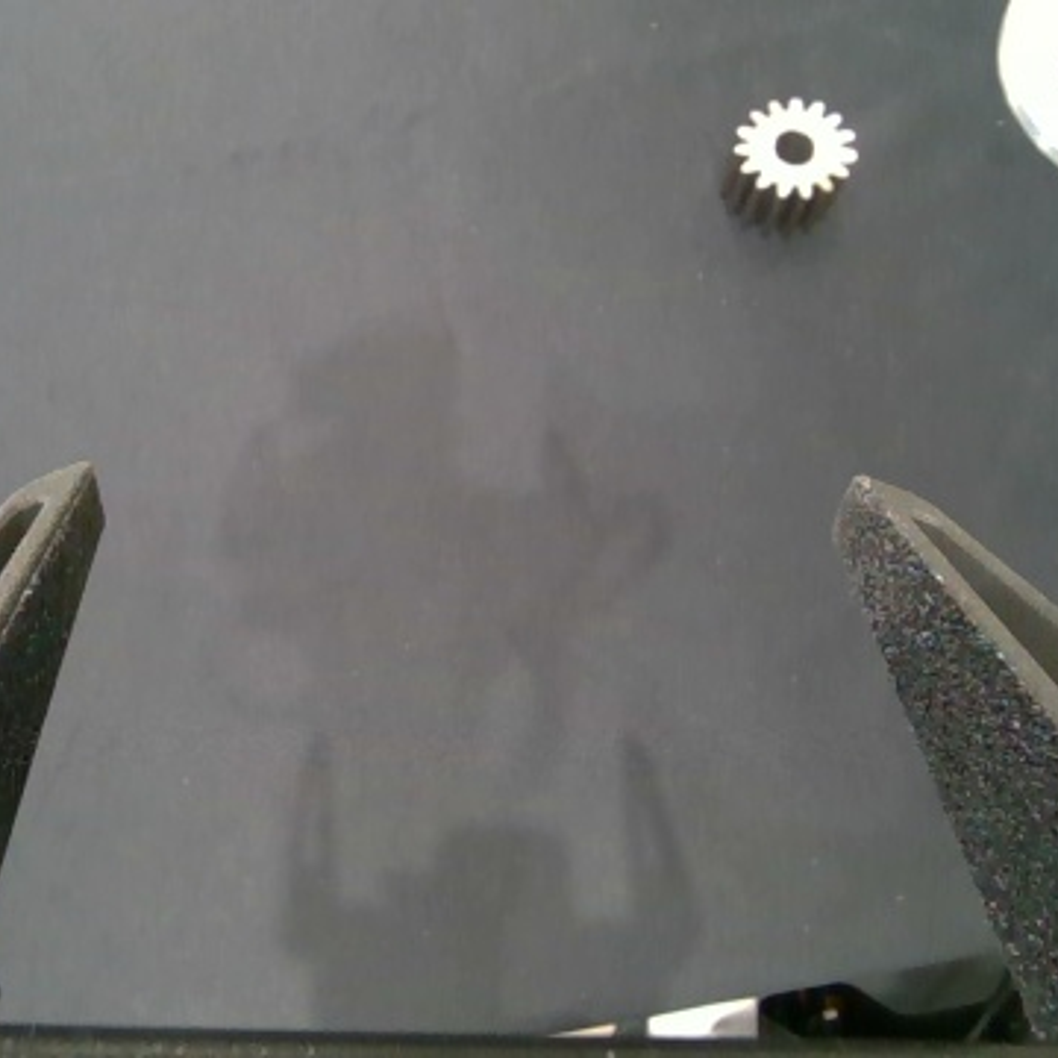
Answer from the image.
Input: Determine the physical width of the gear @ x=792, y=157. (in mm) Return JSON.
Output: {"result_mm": 42}
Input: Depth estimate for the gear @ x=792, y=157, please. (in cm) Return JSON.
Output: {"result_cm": 35.8}
